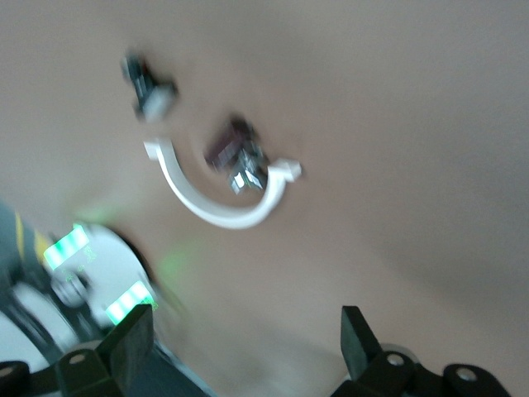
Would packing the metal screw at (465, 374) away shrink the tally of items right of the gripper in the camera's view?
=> yes
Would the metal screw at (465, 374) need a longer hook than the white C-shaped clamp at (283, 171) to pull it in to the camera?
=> no
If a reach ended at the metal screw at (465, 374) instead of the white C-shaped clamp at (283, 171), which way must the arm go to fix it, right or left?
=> left
